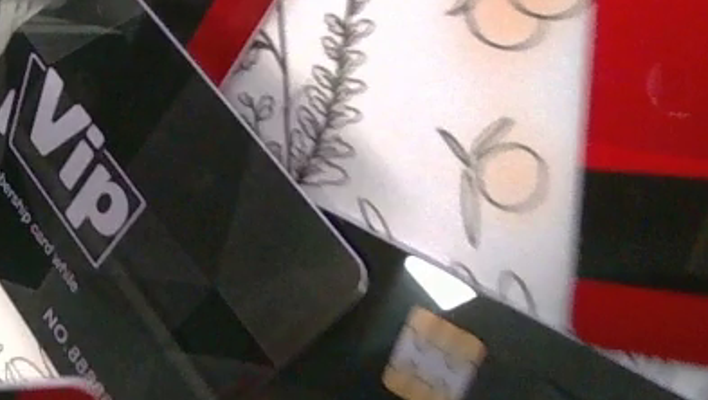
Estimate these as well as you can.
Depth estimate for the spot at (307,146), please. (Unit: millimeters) Around 91 mm
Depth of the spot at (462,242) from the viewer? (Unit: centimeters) Around 8.5 cm
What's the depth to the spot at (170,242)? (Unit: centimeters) Around 10.1 cm
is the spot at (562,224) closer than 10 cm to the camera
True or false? True
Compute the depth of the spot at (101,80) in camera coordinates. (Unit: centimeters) Around 10.3 cm
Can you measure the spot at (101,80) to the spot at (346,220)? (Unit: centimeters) Around 4.1 cm
